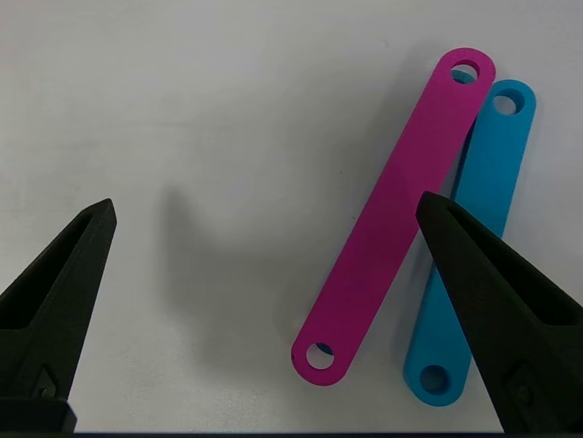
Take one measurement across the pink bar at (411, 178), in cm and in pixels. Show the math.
Physical size ≈ 13.0 cm
Opposite edges: (308, 380), (478, 50)
Apparent size = sqrt((478 - 308)^2 + (380 - 50)^2) = 371 px
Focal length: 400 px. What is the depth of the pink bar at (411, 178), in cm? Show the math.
Distance = focal length * physical size / apparent size = 400 * 13.0 / 371 = 14.0 cm
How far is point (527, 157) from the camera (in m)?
0.144
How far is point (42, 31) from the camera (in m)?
0.193
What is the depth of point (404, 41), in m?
0.158
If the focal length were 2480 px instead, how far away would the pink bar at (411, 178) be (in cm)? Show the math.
Distance = focal length * physical size / apparent size = 2480 * 13.0 / 371 = 86.9 cm
